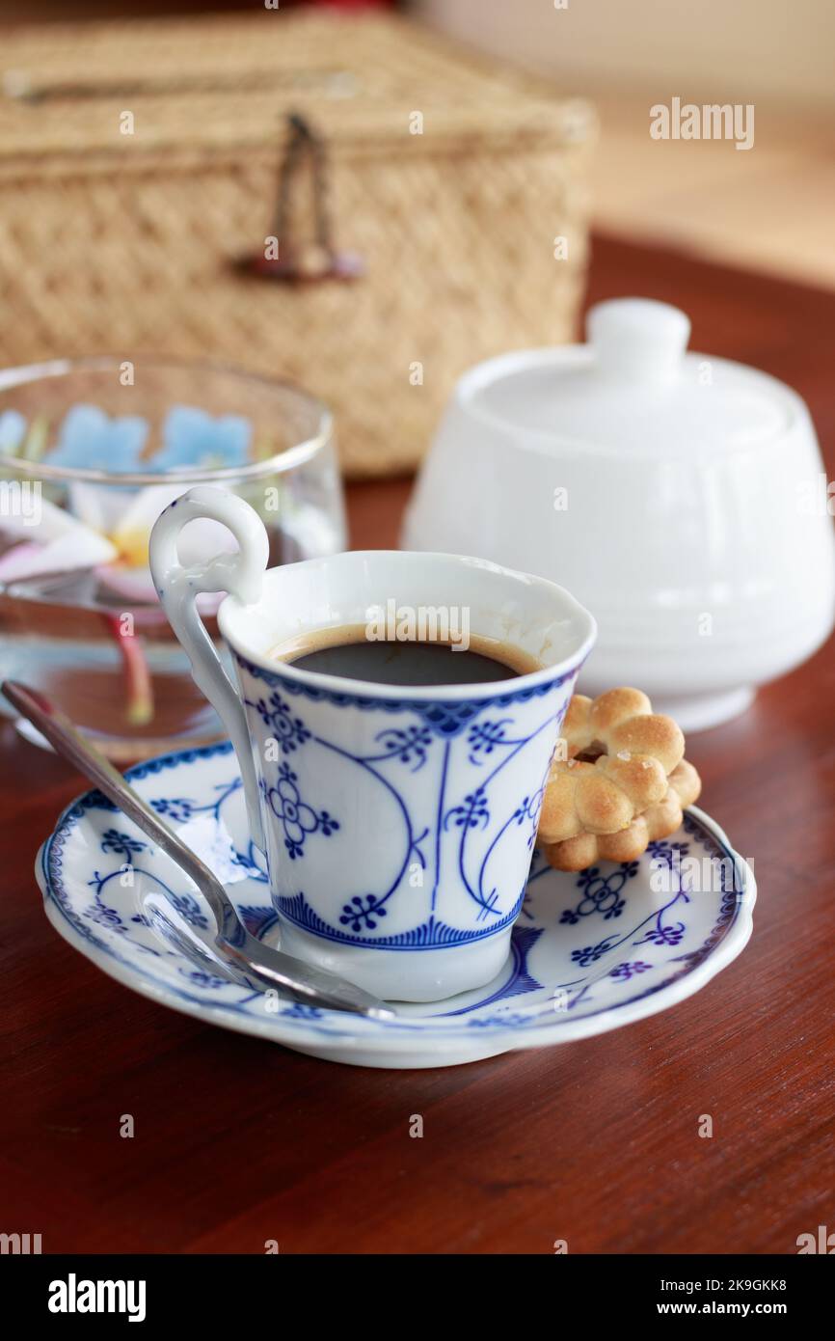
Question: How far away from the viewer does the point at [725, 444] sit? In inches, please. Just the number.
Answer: 21.9

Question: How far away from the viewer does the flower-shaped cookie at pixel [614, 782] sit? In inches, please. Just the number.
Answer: 18.2

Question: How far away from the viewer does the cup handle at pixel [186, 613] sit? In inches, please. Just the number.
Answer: 17.7

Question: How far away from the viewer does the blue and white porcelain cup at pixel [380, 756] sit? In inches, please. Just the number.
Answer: 16.4

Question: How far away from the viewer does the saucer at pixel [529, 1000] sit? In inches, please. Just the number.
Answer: 17.2

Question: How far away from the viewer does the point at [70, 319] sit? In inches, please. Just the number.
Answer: 28.1

